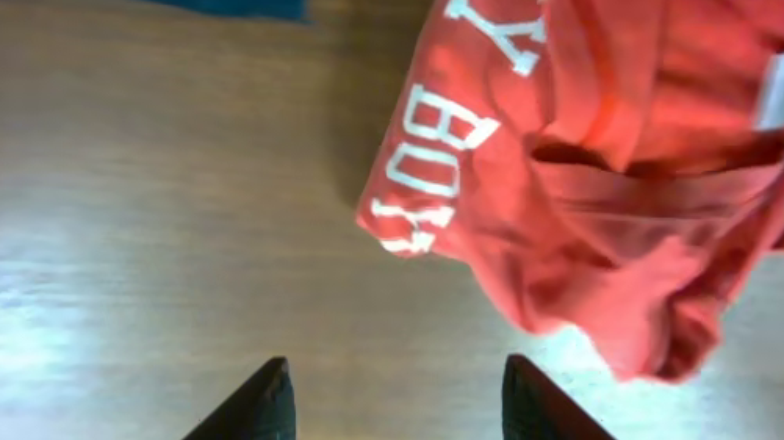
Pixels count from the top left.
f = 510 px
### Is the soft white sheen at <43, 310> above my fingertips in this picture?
Yes.

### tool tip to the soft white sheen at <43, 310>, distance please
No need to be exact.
The soft white sheen at <43, 310> is located 10 inches from the end effector's fingertips.

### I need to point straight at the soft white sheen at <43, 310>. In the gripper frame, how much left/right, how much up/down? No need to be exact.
The alignment correction needed for the soft white sheen at <43, 310> in the gripper's frame is 7 inches to the left and 4 inches down.

